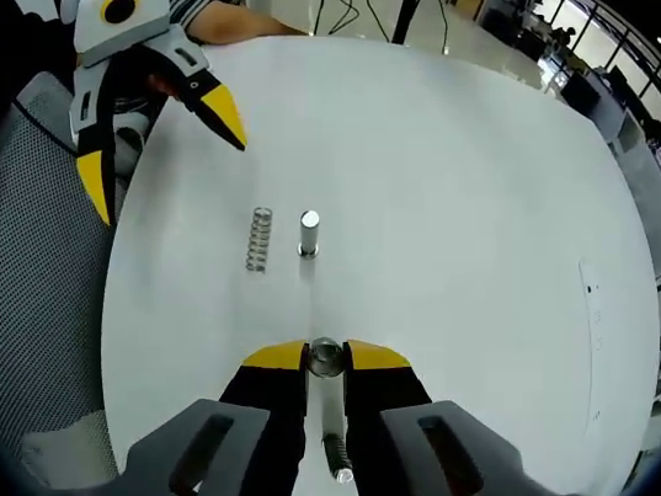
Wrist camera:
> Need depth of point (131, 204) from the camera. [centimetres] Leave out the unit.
21.2
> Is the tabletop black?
No, the tabletop is white.
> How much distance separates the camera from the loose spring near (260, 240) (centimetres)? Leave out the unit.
21.1
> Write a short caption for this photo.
A gripper with yellow-tipped fingers holds a metal part over a white table with small hardware on it.
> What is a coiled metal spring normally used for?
Storing energy and pushing parts back
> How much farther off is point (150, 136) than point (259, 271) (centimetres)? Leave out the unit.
4.4
